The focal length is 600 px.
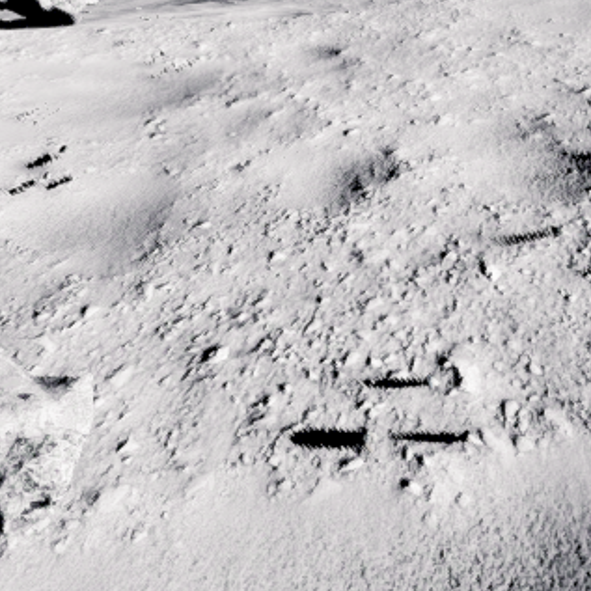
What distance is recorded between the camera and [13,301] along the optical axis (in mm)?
2674

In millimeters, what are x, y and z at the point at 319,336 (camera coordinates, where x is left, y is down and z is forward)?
(-85, 144, 2207)

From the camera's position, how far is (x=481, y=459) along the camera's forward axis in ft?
5.66

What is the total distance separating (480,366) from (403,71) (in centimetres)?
297

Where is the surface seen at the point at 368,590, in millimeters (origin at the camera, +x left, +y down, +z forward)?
(-171, 699, 1495)

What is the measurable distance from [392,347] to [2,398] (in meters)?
1.26

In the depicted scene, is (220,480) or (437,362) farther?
(437,362)

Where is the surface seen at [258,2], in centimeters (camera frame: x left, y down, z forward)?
(53, -412, 807)

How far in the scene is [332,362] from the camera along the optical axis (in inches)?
82.5

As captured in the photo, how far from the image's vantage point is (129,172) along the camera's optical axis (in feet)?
11.7

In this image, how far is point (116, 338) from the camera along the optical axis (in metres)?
2.36

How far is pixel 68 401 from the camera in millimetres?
1810

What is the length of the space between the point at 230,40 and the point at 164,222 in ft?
9.36

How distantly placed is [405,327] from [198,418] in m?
0.80

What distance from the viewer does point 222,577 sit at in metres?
1.57

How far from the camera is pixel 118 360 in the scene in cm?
226

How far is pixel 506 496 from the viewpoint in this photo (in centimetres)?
163

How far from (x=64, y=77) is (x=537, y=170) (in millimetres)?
3507

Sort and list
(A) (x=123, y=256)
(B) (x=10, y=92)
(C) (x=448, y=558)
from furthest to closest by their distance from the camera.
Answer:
(B) (x=10, y=92) > (A) (x=123, y=256) > (C) (x=448, y=558)

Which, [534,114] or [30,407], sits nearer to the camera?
[30,407]

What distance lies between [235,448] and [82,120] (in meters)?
2.98

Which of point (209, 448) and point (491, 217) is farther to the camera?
point (491, 217)

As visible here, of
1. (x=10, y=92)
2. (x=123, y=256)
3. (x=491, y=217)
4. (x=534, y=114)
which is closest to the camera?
(x=491, y=217)
